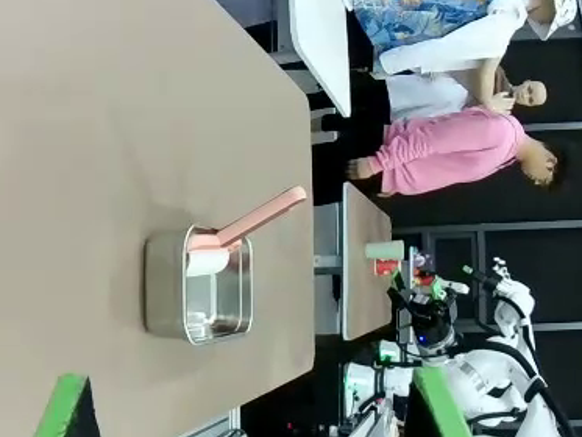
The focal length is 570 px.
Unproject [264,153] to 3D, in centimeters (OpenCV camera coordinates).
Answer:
(-4.3, -10.8, 94.0)

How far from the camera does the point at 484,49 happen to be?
191.7cm

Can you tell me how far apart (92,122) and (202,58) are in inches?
10.57

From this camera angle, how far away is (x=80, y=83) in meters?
0.483

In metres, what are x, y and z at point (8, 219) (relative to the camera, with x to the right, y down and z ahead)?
(-0.214, 0.000, 0.395)

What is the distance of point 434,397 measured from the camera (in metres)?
0.130

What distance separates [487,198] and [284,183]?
4075 millimetres

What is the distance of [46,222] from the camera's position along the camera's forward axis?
0.436m

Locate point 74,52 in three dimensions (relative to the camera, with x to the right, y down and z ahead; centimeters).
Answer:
(-19.5, -15.2, 47.4)

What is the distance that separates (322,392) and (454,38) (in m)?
1.363

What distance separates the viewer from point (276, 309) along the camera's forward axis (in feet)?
3.159

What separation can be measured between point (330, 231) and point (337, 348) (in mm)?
544

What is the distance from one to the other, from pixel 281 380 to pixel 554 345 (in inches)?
160.93

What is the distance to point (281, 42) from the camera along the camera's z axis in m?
1.233

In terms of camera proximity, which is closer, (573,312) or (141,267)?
(141,267)

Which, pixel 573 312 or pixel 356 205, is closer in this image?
pixel 356 205

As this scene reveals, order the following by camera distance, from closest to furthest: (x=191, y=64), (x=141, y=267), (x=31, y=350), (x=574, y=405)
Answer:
(x=31, y=350)
(x=141, y=267)
(x=191, y=64)
(x=574, y=405)

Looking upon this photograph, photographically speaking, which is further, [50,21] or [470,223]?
[470,223]

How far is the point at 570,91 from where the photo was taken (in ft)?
15.009

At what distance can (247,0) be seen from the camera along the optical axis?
2.994 metres

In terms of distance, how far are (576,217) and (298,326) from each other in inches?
161.58

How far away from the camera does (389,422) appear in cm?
268.8

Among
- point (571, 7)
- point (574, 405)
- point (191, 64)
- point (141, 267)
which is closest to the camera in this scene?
point (141, 267)
